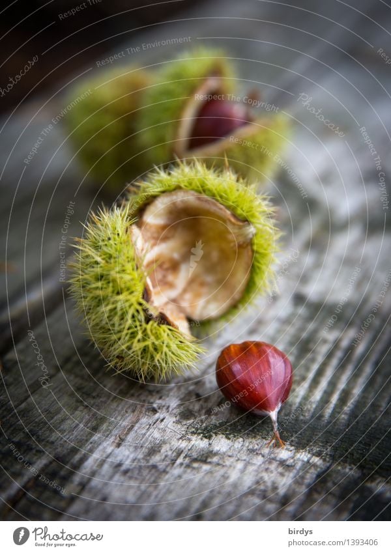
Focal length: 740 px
* **max dimension of the shiny red-brown chestnut at column 256, row 380 (cm):** 3
* **the spiky green husk at column 125, row 281 grip opening (cm):** 7
* **gripper opening for the shiny red-brown chestnut at column 256, row 380 (cm):** 2
